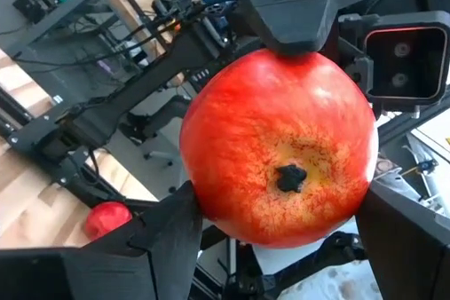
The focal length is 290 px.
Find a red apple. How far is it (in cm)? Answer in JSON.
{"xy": [280, 135], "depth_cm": 8.4}
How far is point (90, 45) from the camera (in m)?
2.456
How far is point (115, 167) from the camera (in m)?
0.745
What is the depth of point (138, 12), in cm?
174.2
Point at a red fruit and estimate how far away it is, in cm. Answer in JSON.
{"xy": [110, 215], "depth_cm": 54.8}
